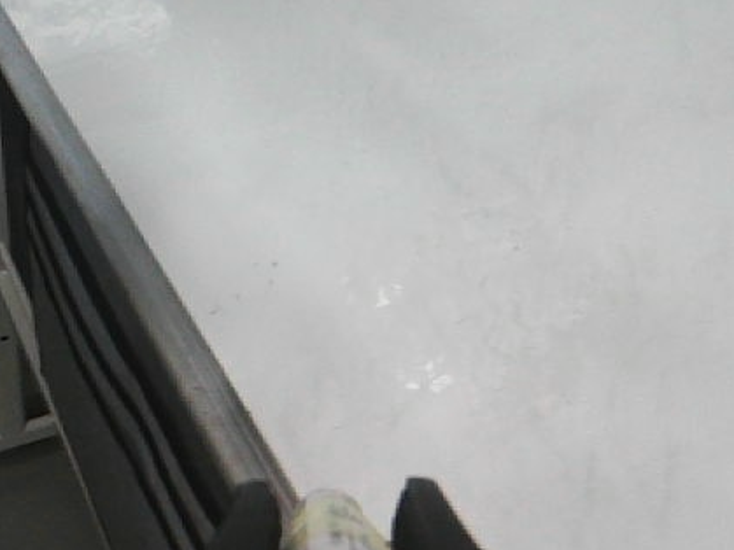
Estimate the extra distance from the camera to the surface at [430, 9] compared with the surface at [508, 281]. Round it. 6 cm
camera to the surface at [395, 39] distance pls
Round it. 35 cm
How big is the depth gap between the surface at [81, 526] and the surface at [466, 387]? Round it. 95 cm
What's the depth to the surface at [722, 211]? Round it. 26 cm
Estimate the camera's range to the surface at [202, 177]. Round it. 38 cm
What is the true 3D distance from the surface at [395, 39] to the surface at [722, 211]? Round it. 15 cm
